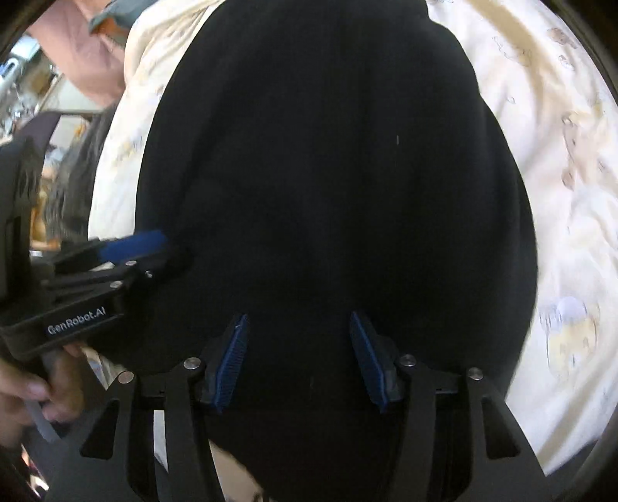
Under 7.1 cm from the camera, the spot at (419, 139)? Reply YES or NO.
NO
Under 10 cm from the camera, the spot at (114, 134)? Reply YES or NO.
NO
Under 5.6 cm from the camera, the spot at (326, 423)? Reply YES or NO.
NO
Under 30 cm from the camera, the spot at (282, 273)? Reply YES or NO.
YES
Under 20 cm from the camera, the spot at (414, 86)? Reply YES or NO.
YES
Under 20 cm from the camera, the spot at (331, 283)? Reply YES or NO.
YES
